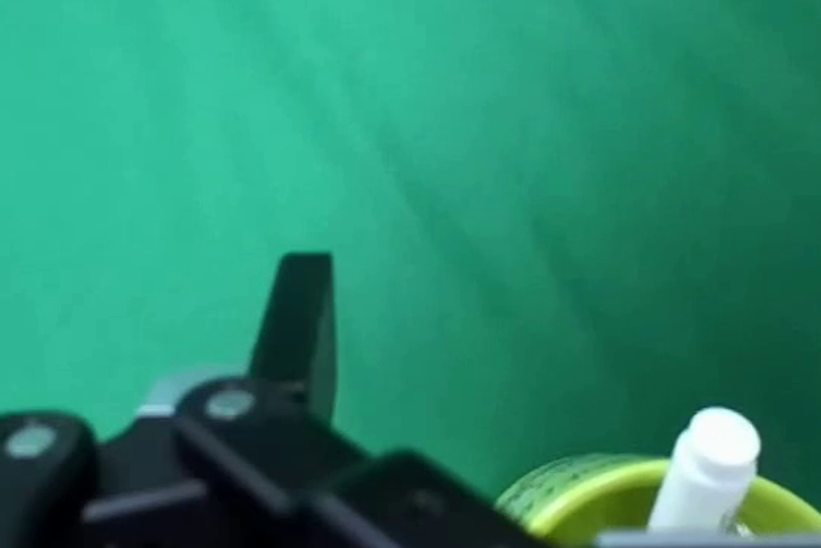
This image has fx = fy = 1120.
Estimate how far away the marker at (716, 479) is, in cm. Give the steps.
Actual size ~ 1.4 cm
Endpoints: (671, 463), (747, 491)
Size in the image = sqrt((747 - 671)**2 + (491 - 463)**2) = 81 px
Distance = focal length * actual size / size in the image = 1120 * 1.4 / 81 = 19.4 cm
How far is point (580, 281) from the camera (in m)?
0.325
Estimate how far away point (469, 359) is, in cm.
32.0
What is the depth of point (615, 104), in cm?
33.6
